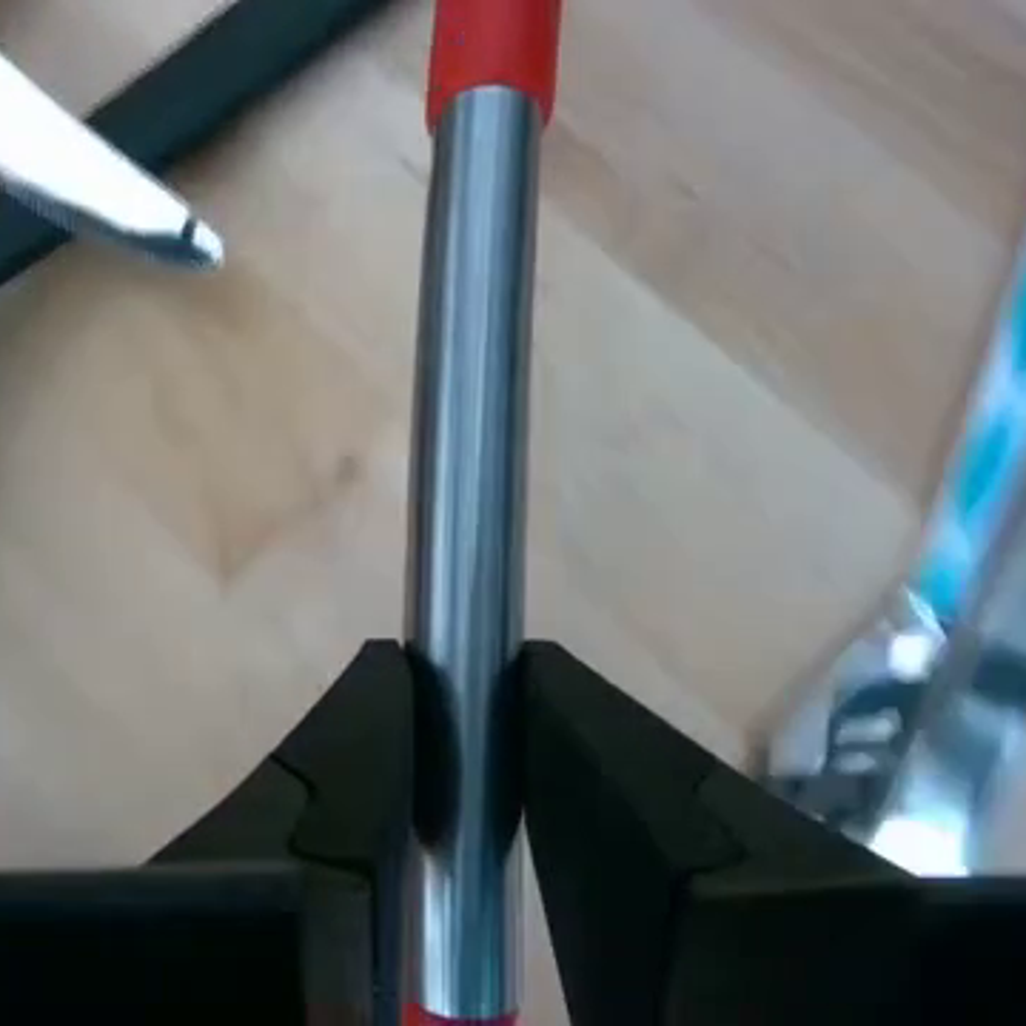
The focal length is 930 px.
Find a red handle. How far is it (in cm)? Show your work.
Location: (488, 58)
Opposite edges: (428, 65), (557, 65)
Span in the image = 557 - 428 = 129 px
Physical span ≈ 1.5 cm
Distance = focal length * physical span / span in the image = 930 * 1.5 / 129 = 10.8 cm
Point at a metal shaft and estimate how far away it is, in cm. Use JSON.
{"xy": [465, 428], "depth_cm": 9.9}
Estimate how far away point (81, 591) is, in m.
0.17
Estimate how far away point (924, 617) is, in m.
0.14
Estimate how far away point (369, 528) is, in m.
0.16
